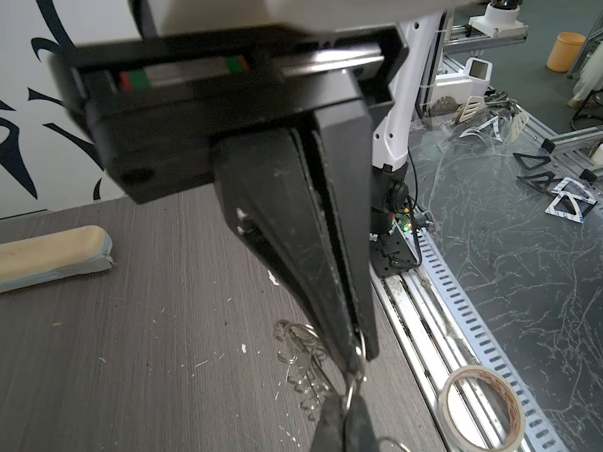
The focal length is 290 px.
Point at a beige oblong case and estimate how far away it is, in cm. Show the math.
Location: (12, 265)
Edge pixels: (34, 237), (43, 282)
Size in the image = √((43 - 34)² + (282 - 237)²) = 46 px
True size ≈ 7.1 cm
Depth = focal length × true size / size in the image = 290 × 7.1 / 46 = 44.8 cm
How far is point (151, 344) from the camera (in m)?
0.41
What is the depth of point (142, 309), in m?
0.44
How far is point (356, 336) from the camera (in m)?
0.10
